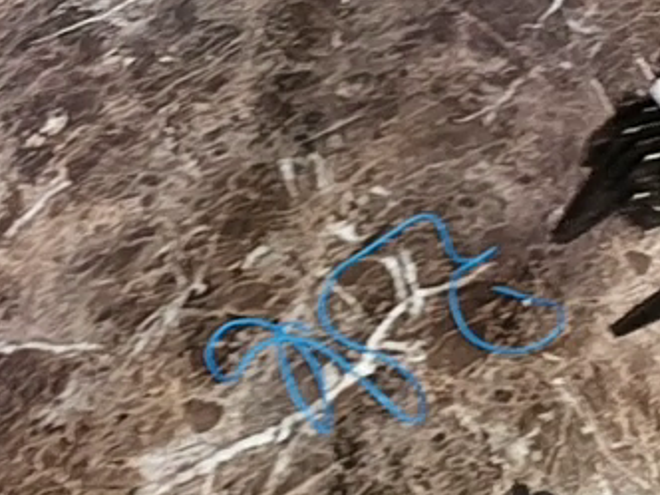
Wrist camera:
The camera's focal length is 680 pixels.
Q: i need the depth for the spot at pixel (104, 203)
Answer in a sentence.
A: The depth is 32.7 centimeters.
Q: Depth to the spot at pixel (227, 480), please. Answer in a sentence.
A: It's 28.3 centimeters away.
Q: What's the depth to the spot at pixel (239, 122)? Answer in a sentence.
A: The spot at pixel (239, 122) sits about 35.9 centimeters away.
